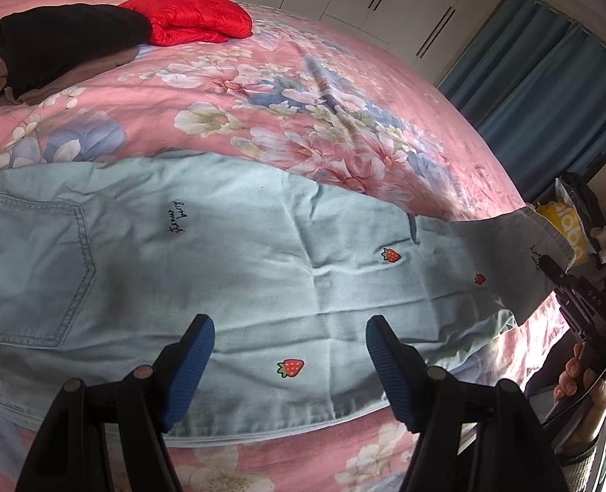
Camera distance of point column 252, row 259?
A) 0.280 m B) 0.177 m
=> B
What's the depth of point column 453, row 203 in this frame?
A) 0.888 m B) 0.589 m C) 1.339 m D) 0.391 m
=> D
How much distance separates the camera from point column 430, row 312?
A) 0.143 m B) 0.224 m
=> B
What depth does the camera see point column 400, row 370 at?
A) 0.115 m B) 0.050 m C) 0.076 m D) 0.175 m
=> C
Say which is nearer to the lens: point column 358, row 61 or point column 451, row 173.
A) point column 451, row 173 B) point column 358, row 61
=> A
